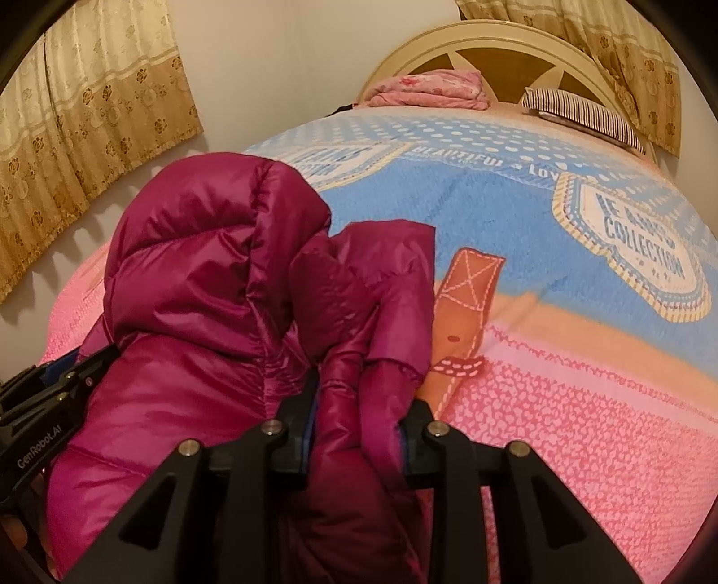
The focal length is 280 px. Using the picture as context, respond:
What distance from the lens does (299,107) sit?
1654 mm

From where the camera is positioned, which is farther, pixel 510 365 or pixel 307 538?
pixel 510 365

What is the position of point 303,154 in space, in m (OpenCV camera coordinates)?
(-0.104, -0.334, 0.531)

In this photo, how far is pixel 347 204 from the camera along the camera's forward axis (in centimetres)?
31.8

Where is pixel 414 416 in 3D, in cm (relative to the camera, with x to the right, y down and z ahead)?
(2.1, 3.5, 8.3)

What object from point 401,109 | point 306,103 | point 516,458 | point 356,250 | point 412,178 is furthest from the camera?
point 306,103

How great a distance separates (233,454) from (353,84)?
206.0 centimetres

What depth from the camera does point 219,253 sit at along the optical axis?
0.103 m

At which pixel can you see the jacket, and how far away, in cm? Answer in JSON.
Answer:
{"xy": [201, 269], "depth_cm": 10.0}

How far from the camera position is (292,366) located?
4.43 inches

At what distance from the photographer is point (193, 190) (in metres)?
0.105

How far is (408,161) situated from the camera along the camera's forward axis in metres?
0.392

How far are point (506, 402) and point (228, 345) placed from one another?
14.8cm

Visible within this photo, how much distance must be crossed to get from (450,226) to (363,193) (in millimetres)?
130

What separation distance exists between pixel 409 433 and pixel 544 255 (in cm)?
22.5

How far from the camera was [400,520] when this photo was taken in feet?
0.231

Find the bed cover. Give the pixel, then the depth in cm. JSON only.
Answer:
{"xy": [561, 404], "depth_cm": 12.1}

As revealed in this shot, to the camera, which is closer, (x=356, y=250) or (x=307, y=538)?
(x=307, y=538)

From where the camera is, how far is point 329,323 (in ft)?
0.349
